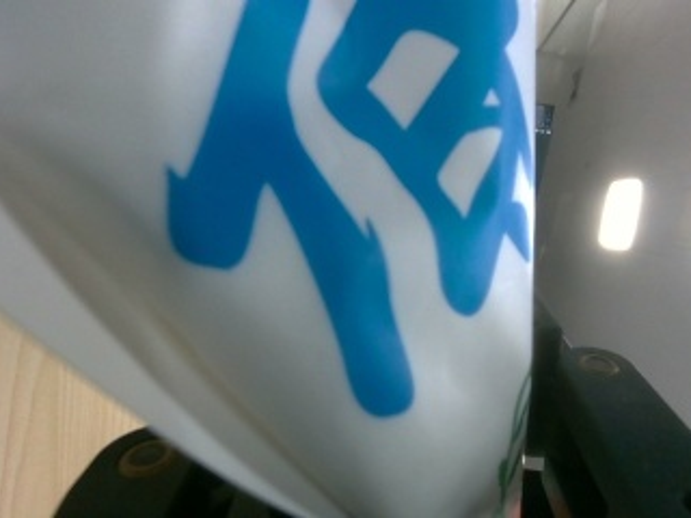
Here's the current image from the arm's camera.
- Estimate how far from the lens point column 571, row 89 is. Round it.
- Approximately 2.1 meters
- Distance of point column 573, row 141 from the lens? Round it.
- Approximately 2.1 meters
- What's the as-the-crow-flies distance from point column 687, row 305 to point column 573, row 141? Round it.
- Approximately 0.9 meters
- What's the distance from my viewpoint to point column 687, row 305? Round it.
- Approximately 1.6 meters
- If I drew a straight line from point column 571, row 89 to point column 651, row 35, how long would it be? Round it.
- Approximately 0.4 meters
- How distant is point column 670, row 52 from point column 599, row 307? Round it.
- Approximately 1.0 meters
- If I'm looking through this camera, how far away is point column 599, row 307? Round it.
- Approximately 1.9 meters
